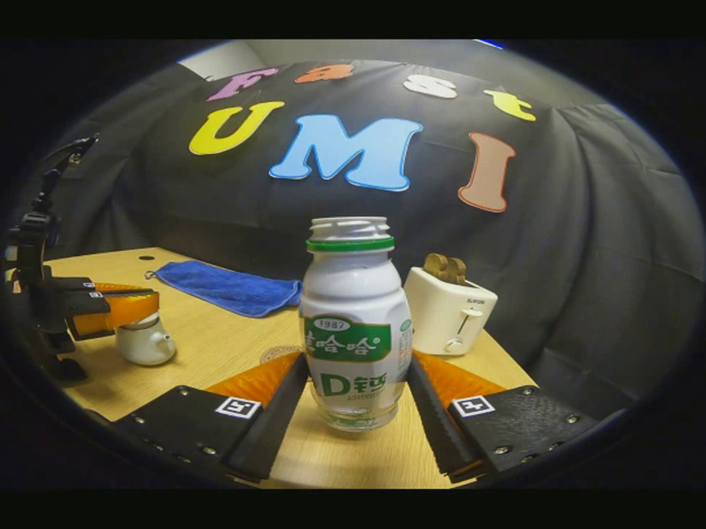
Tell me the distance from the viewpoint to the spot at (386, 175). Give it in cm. About 48.1 centimetres
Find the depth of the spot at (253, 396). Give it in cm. About 7.6 centimetres
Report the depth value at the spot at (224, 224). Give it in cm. About 54.0 centimetres
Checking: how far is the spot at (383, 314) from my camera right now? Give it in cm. About 9.7 centimetres
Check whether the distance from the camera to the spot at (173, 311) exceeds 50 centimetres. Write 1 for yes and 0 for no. 0
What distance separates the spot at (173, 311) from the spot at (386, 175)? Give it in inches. About 21.3 inches
